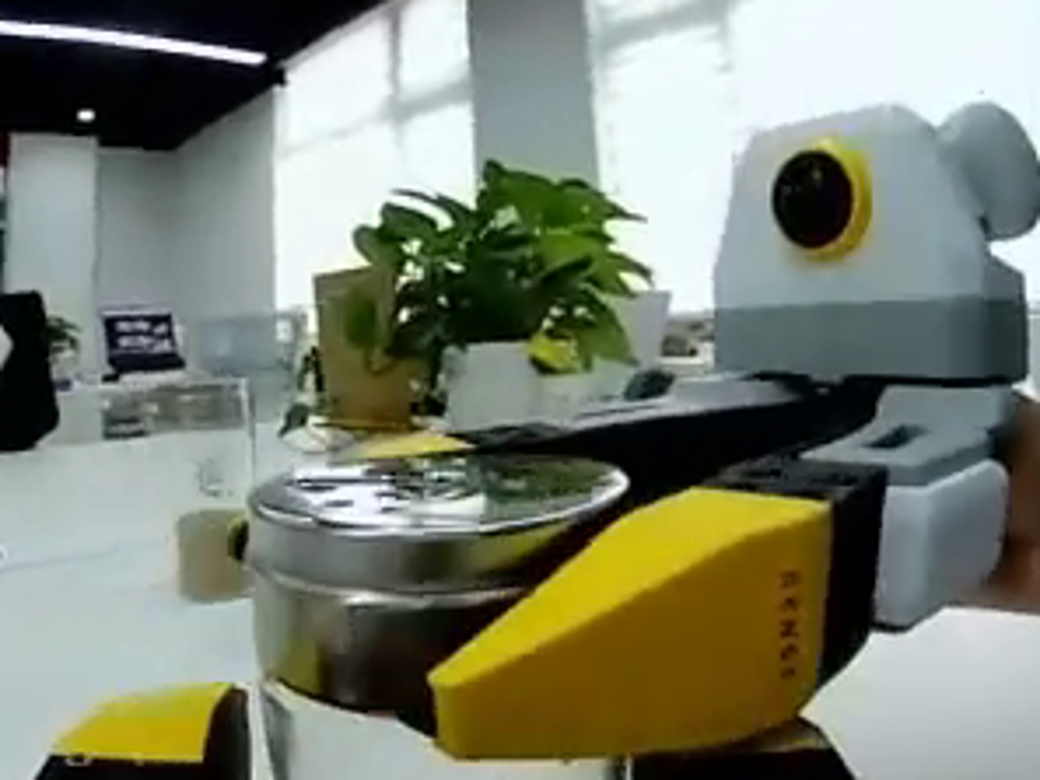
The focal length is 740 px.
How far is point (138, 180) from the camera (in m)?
5.14
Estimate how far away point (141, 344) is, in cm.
311.3
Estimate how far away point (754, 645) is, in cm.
6.8
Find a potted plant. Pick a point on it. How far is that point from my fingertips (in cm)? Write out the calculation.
Where the fingertips would meet: at (433, 653), depth ~ 12.4 cm
Potted plant: at (505, 285), depth ~ 90.7 cm
Forward = object depth - fingertip depth = 90.7 - 12.4 = 78.3 cm
Right of the fingertips ~ 7.4 cm
Down from the fingertips ~ -15.6 cm
Straight-line distance = sqrt(forward**2 + right**2 + down**2) = sqrt(78.3**2 + 7.4**2 + (-15.6)**2) = 80.2 cm
